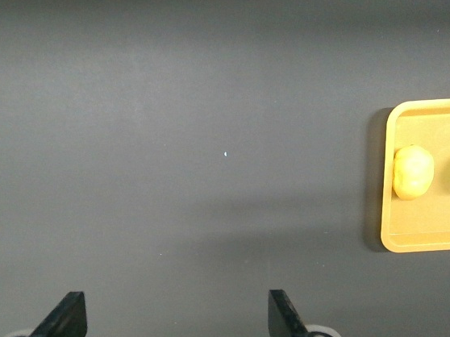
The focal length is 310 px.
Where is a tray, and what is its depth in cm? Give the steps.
Pixel: (418, 225)
Edges: (416, 101), (416, 251)
Apparent span = 251 - 101 = 150 px
Physical span ~ 26.7 cm
Distance from the camera = focal length * physical span / apparent span = 310 * 26.7 / 150 = 55.2 cm
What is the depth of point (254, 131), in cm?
54.3
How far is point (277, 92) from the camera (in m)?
0.53
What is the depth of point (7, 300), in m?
0.60
